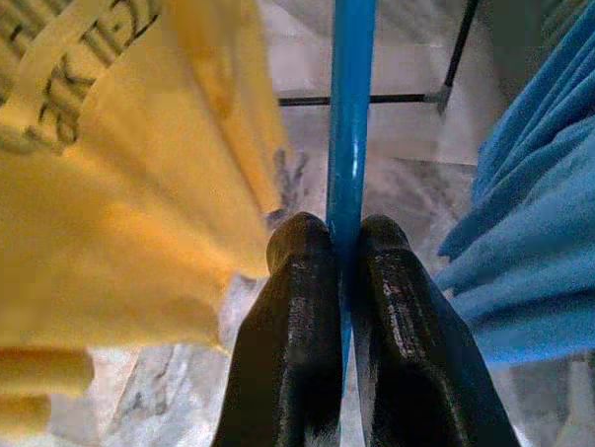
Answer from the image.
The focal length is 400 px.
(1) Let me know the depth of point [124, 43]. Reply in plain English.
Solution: The depth of point [124, 43] is 21.3 centimeters.
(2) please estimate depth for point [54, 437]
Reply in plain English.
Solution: The depth of point [54, 437] is 73.4 centimeters.
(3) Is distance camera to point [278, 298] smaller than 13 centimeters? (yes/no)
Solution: Yes
